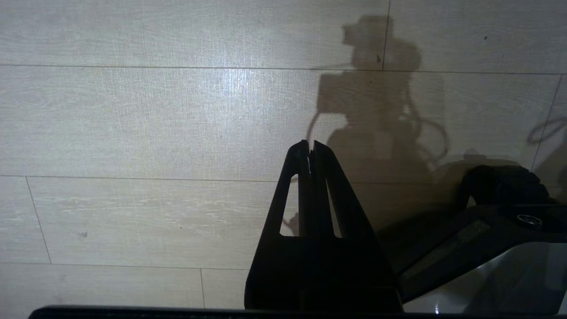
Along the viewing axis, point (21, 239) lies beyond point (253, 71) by 112 mm.
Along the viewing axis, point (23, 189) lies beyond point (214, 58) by 82 mm.
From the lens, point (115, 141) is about 507 mm away.
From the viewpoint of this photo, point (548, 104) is 475 mm away.
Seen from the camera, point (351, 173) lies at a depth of 519 mm.
